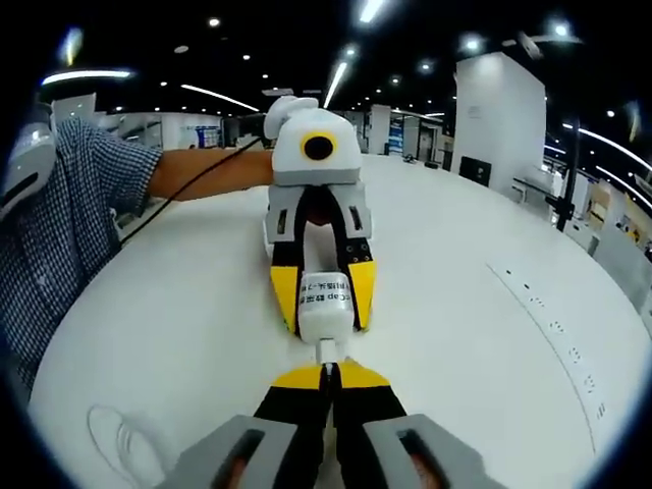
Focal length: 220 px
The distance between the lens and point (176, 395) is 95 mm.
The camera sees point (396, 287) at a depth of 205 mm.
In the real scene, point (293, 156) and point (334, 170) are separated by 34 mm, point to point.
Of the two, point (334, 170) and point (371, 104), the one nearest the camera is point (334, 170).
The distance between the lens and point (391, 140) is 5589 mm.
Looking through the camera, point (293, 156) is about 148 mm away.
